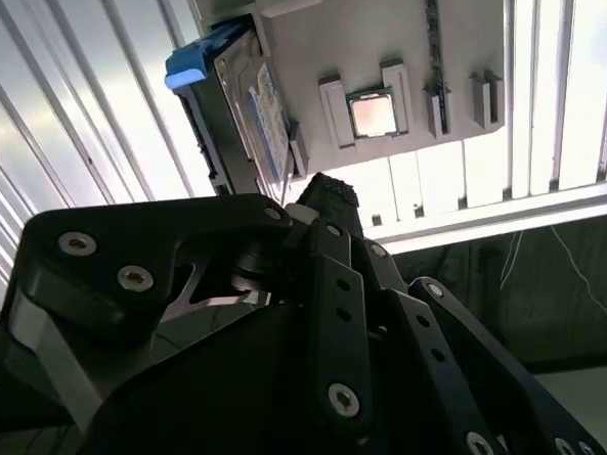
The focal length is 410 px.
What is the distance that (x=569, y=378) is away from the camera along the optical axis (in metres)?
1.70

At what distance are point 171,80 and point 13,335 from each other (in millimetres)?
116

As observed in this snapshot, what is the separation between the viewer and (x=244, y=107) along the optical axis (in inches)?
7.56

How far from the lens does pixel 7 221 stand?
1.313 ft

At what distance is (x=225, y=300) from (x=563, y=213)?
376mm

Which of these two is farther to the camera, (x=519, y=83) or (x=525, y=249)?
(x=525, y=249)

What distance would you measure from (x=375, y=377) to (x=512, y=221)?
0.35 metres

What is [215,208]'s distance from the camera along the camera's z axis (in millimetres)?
102

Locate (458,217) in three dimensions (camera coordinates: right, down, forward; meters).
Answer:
(0.146, -0.010, 0.383)

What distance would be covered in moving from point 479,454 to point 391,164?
310 millimetres

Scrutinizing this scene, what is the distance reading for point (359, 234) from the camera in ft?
0.44

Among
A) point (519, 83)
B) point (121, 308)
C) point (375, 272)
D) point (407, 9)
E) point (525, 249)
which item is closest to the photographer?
point (121, 308)

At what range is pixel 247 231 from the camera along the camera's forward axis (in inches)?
4.06

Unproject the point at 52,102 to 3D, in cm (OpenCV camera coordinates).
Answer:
(-20.9, -10.4, 33.4)

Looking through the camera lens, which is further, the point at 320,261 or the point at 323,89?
the point at 323,89

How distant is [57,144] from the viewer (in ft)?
1.16

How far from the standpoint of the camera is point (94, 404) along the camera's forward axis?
0.06 metres

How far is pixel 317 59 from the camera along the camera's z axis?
30.1 cm

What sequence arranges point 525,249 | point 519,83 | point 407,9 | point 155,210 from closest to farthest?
1. point 155,210
2. point 407,9
3. point 519,83
4. point 525,249

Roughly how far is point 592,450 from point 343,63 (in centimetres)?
27.8

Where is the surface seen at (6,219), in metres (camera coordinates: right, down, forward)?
(-0.295, -0.008, 0.399)

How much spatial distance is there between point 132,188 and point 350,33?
0.24 metres

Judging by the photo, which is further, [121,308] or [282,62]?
[282,62]
